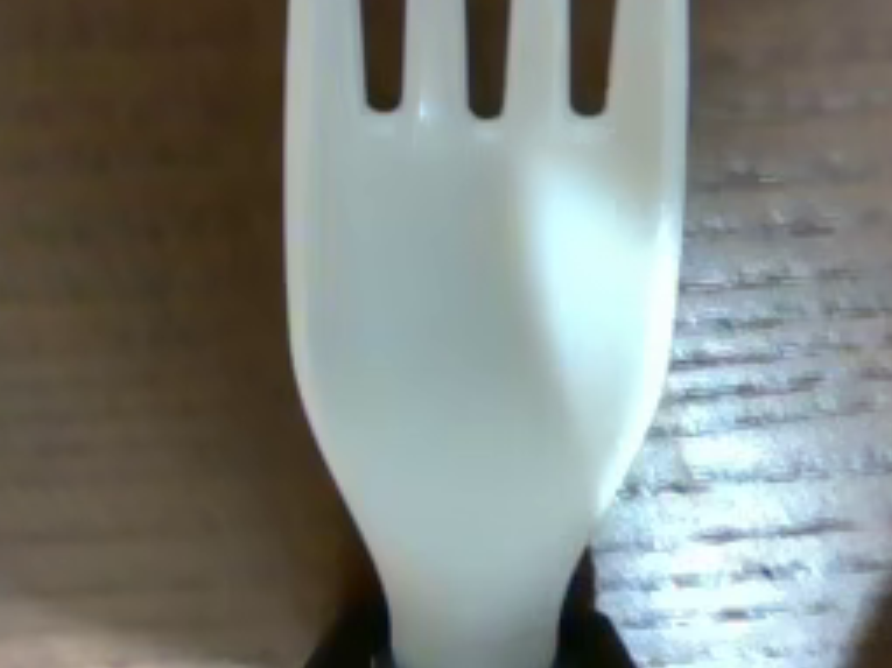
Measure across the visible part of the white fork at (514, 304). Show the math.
Real size: about 2.7 cm
Edges: (288, 299), (672, 308)
Size in pixels = sqrt((672 - 288)^2 + (308 - 299)^2) = 384 px
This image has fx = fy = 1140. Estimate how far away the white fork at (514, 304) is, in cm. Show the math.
Distance = focal length * real size / size in pixels = 1140 * 2.7 / 384 = 8.0 cm
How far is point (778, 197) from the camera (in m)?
0.080
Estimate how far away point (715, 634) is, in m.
0.098
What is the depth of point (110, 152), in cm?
7.5
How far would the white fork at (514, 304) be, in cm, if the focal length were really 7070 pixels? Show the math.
Distance = focal length * real size / size in pixels = 7070 * 2.7 / 384 = 49.7 cm
